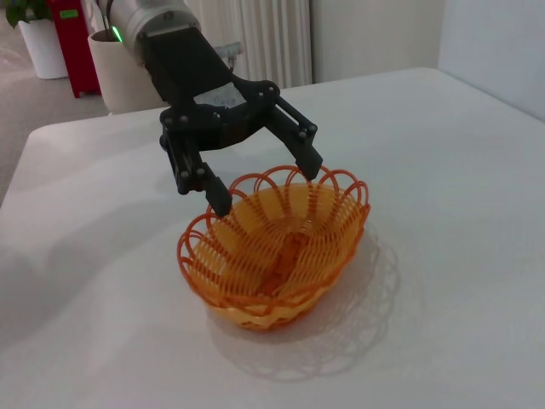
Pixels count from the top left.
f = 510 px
[INFO] spatial distance the spot at pixel column 114, row 308 to the white plant pot at column 38, row 43: 256 cm
[INFO] spatial distance the basket at column 281, row 256 to the spot at pixel column 72, row 315: 15 cm
[INFO] spatial distance the spot at pixel column 368, row 175 to the spot at pixel column 505, row 59: 27 cm
